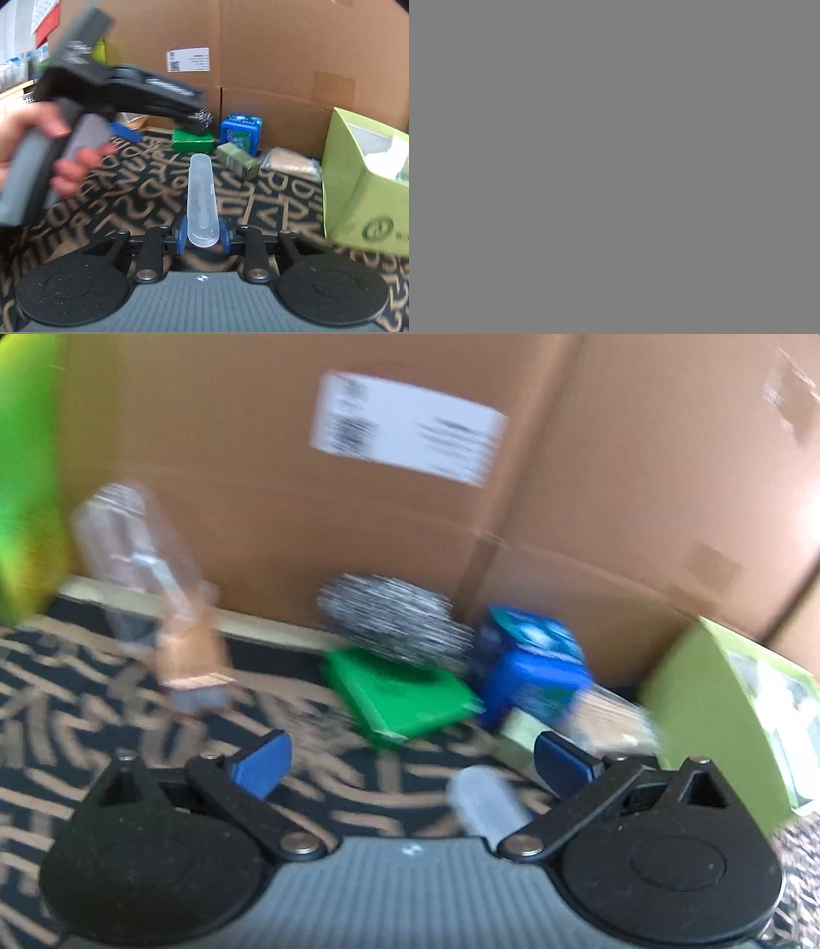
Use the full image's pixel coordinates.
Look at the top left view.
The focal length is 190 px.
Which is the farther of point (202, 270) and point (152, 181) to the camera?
point (152, 181)

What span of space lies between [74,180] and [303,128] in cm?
29.9

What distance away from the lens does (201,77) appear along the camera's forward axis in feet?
0.938

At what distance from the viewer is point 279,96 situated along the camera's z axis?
25.1 cm

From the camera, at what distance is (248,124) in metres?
0.252

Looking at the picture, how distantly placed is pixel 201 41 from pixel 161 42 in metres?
0.076

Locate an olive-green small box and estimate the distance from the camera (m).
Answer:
[238,161], 0.227 m

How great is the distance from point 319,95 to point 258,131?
113 mm

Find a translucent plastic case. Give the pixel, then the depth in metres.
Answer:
(202, 196), 0.142 metres

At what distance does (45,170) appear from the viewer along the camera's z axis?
0.101m

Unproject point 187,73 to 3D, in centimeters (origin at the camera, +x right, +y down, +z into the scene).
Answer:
(-2.2, -16.8, 29.0)

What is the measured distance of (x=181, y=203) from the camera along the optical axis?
0.646 feet

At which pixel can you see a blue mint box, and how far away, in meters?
(240,133), 0.251 meters

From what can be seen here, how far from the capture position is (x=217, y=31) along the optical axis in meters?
0.231

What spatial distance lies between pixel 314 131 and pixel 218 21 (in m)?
0.224

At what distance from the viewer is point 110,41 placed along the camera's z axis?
0.309 meters

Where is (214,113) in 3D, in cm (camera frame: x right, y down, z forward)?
(2.4, -10.0, 31.2)

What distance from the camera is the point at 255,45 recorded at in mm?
221

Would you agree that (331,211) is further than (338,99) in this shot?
No

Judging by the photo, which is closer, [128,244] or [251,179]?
[128,244]

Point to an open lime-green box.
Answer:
(366,184)
